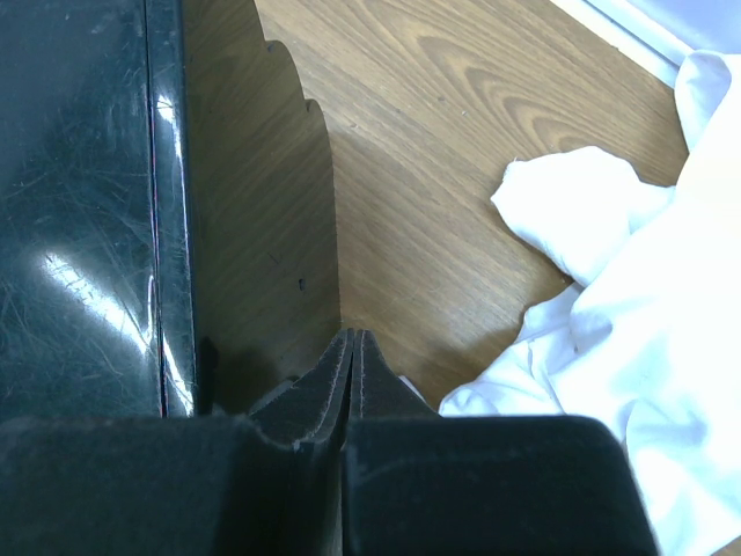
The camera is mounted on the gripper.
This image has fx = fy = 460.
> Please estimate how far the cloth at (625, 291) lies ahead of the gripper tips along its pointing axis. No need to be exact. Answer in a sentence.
In the gripper's forward direction, the gap from the tips to the cloth at (625, 291) measures 2 in.
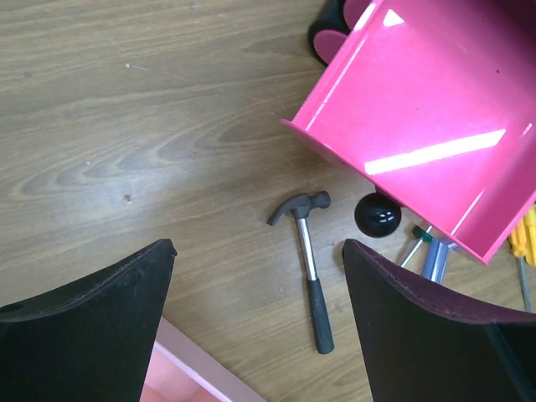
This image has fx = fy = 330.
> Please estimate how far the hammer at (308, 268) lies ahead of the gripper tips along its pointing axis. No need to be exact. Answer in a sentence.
In the gripper's forward direction, the gap from the tips to the hammer at (308, 268) measures 3 in.
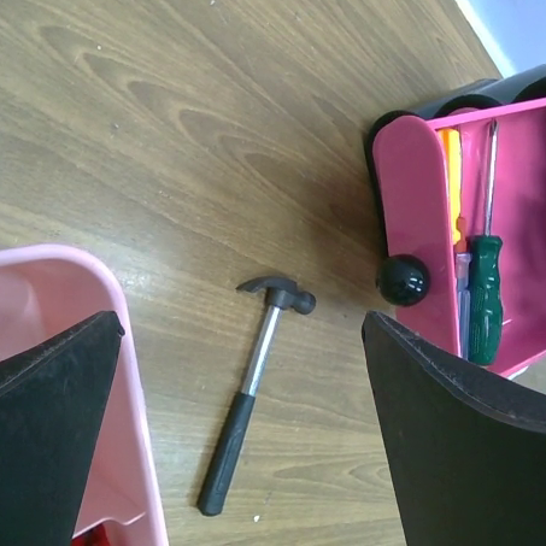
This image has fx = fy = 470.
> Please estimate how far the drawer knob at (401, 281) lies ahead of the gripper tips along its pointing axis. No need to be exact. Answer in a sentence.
In the gripper's forward direction, the gap from the tips to the drawer knob at (401, 281) measures 3 in.
